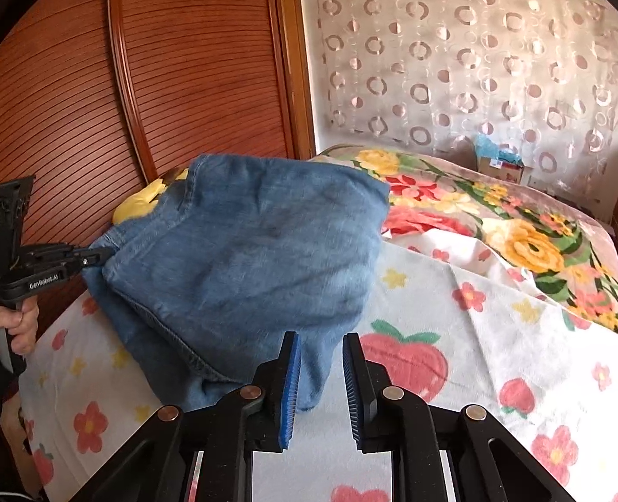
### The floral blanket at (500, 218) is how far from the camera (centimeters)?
Maybe 76.1 cm.

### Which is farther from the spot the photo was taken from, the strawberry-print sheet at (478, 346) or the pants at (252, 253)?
The pants is more distant.

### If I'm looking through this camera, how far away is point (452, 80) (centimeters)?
Roughly 129.5 cm.

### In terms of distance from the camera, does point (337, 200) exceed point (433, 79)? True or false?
False.

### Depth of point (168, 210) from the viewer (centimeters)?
Estimated at 31.7 cm.

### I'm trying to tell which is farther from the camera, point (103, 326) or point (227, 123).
Point (227, 123) is more distant.

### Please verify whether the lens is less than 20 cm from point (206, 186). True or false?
False.

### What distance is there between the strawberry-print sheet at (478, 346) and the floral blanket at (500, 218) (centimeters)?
The distance is about 77.9 cm.

